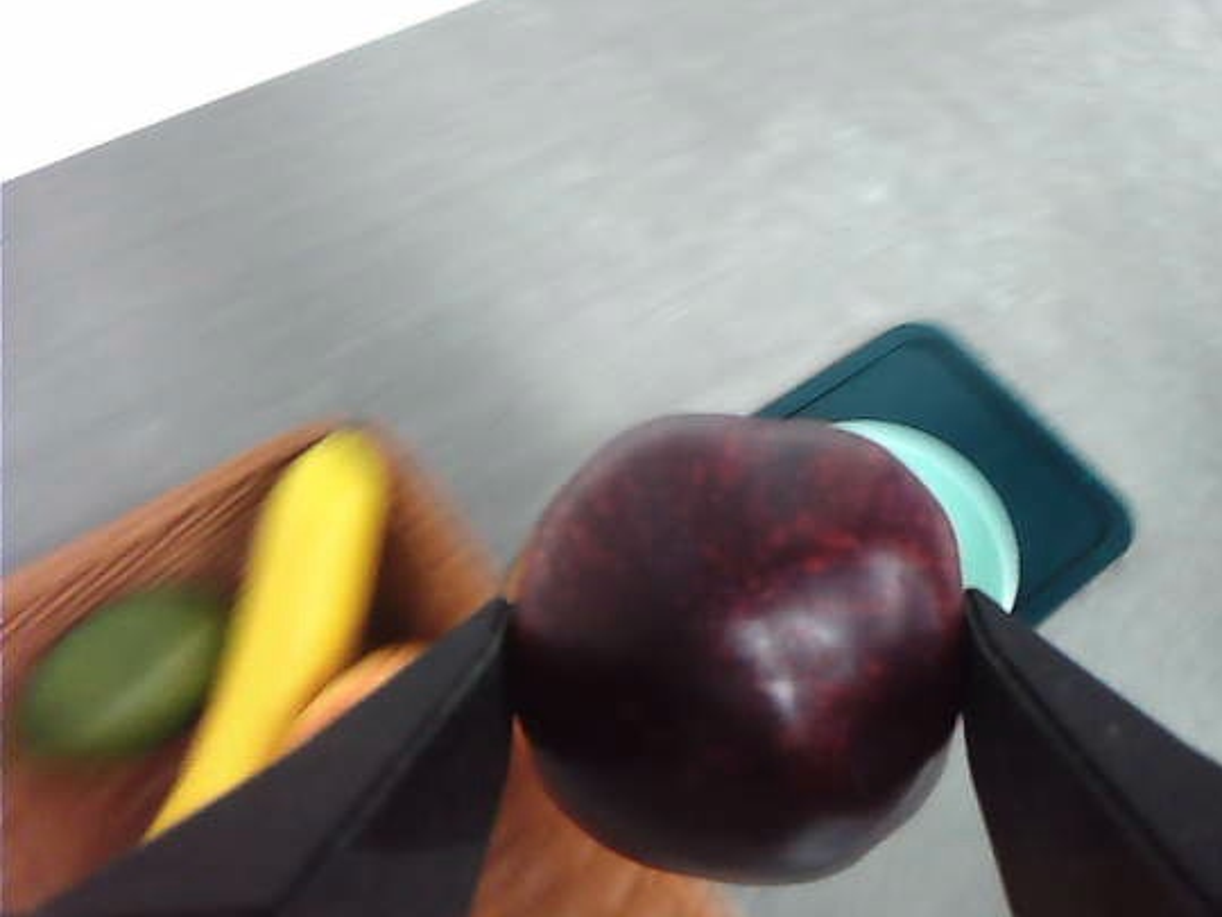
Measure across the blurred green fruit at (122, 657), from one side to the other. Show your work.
True size ≈ 5.8 cm
Opposite edges: (122, 596), (122, 759)
Apparent size = 759 − 596 = 163 px
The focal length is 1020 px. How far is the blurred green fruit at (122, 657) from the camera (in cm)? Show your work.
Depth = focal length × true size / apparent size = 1020 × 5.8 / 163 = 36.3 cm
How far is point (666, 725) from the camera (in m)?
0.100
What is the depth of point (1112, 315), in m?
0.585
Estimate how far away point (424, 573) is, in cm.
41.5
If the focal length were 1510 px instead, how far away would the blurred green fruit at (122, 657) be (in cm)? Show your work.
Depth = focal length × true size / apparent size = 1510 × 5.8 / 163 = 53.7 cm
